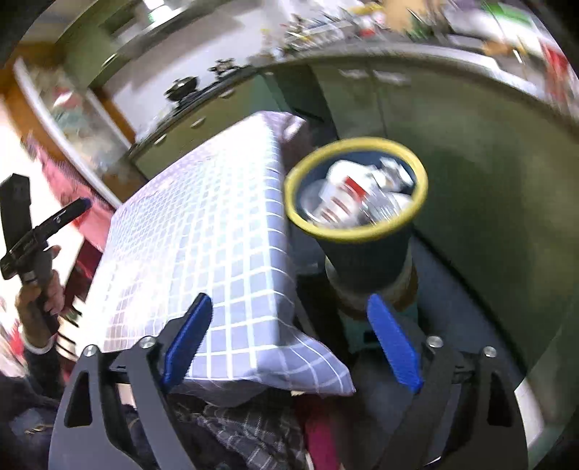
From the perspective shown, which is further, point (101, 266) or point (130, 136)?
point (130, 136)

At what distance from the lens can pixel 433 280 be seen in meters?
0.769

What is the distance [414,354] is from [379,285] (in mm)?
412

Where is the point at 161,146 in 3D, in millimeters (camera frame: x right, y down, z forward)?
(-1023, -741, 1483)

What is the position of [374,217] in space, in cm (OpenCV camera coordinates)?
(11.7, -2.8, 28.8)

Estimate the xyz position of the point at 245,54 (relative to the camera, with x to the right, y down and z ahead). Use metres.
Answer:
(-0.417, -1.803, 1.603)

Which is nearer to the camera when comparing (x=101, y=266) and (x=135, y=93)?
(x=101, y=266)

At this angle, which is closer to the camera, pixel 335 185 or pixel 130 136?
pixel 335 185

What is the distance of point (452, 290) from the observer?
70.2cm

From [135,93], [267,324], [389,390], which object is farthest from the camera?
[135,93]

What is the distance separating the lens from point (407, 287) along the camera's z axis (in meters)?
0.486

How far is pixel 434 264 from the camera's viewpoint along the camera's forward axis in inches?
31.64

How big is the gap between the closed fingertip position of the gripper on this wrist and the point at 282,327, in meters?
0.084

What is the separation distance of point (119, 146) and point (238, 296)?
196.4 cm

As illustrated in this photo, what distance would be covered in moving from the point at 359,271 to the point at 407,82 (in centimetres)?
48.6

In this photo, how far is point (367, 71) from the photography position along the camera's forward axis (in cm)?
49.9

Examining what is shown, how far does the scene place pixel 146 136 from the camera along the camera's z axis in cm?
151.5

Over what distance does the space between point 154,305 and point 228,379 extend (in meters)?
0.176

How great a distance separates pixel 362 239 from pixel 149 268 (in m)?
0.343

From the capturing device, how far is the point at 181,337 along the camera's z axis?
0.075 meters

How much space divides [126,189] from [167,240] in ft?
4.401

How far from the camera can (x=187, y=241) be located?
325 millimetres

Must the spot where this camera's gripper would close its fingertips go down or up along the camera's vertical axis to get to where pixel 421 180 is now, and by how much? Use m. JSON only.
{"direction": "up", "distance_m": 0.119}

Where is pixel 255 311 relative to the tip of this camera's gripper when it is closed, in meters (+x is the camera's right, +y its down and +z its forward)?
(-0.033, 0.033, 0.075)

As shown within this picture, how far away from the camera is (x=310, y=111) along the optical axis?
45.46 inches

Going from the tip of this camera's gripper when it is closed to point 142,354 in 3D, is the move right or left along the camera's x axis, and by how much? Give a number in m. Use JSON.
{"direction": "left", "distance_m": 0.054}

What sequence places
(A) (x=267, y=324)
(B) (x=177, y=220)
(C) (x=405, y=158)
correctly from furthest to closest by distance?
1. (B) (x=177, y=220)
2. (C) (x=405, y=158)
3. (A) (x=267, y=324)
